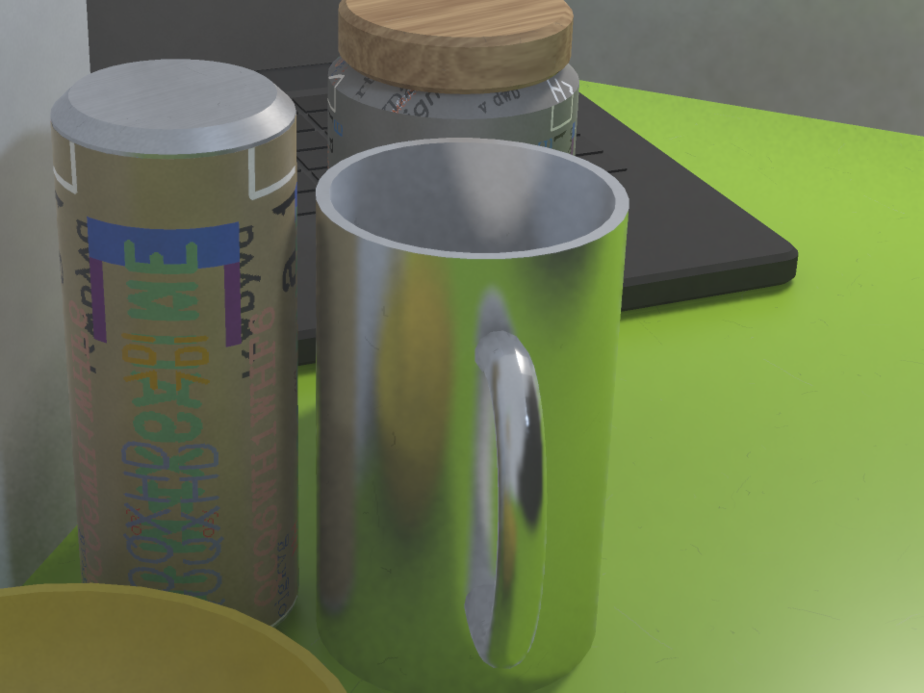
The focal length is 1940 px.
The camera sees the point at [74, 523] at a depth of 511 millimeters.
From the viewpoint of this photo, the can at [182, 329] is 418 millimeters away.
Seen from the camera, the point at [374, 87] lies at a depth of 497 millimeters.
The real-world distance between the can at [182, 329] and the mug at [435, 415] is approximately 58 millimeters.
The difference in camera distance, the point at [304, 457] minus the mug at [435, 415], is 132 millimeters.
